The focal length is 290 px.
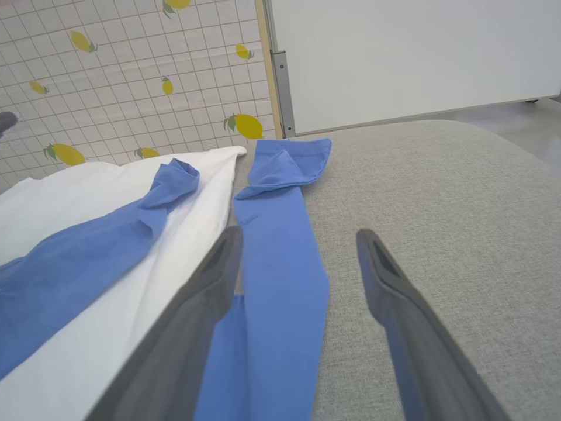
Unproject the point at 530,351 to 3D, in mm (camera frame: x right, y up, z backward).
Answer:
(153, -87, -167)

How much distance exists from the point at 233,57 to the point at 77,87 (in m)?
0.45

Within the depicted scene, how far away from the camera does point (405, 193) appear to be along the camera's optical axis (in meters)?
0.29

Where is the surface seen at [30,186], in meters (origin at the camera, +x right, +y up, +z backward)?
(-0.322, 0.030, -0.375)

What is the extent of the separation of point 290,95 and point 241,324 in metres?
0.96

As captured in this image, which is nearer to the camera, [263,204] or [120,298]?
[120,298]

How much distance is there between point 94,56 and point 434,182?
0.90 m

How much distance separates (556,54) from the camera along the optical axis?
100.1 cm

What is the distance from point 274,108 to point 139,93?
1.297 ft

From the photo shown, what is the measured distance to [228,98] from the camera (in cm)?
86.9

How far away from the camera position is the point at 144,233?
0.894 ft

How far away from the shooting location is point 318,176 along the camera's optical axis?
0.31 m

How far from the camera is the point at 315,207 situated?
0.945 feet

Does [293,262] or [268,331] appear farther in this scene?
[293,262]

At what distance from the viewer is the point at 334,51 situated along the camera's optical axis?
962mm

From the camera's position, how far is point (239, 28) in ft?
2.50

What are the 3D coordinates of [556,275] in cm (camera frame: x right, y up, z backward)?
(20.6, -4.9, -20.3)

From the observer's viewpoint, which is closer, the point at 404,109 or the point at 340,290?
the point at 340,290

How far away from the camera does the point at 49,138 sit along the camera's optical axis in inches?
35.66

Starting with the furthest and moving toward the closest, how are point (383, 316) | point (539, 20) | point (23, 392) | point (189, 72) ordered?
point (539, 20) → point (189, 72) → point (23, 392) → point (383, 316)

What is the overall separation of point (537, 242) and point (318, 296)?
0.627 feet

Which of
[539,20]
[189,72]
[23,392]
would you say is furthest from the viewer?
[539,20]

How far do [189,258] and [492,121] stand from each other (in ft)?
4.43
